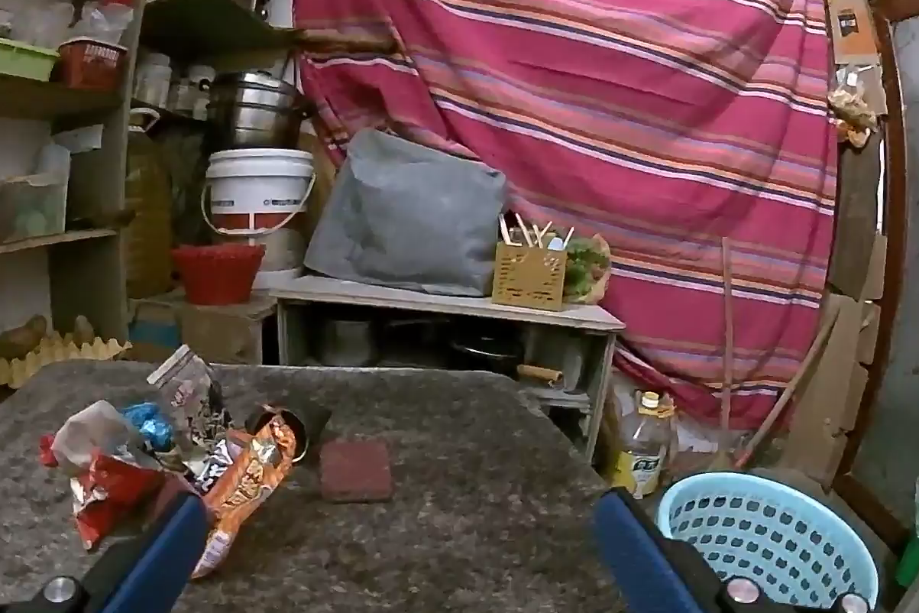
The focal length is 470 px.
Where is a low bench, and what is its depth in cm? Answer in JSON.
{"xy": [444, 303], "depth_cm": 97.3}
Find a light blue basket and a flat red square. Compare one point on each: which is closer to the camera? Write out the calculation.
Light blue basket: at (772, 540), depth ≈ 36.8 cm
Flat red square: at (354, 471), depth ≈ 40.6 cm
Depths: 36.8 < 40.6
Closer to the camera: light blue basket
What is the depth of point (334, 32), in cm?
118.2
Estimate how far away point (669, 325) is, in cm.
128.3
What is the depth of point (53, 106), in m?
0.69
